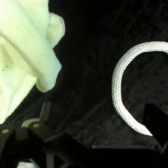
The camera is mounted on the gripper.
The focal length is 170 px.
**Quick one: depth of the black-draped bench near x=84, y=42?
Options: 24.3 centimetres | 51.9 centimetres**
24.3 centimetres

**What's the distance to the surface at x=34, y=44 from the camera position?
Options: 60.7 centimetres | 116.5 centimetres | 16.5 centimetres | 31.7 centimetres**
16.5 centimetres

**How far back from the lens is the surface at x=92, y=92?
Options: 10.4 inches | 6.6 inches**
10.4 inches

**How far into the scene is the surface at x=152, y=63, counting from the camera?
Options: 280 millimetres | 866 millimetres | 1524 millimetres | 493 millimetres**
280 millimetres

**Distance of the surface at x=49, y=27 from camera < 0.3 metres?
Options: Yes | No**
Yes

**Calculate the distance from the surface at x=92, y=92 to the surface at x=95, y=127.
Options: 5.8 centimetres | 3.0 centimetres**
5.8 centimetres

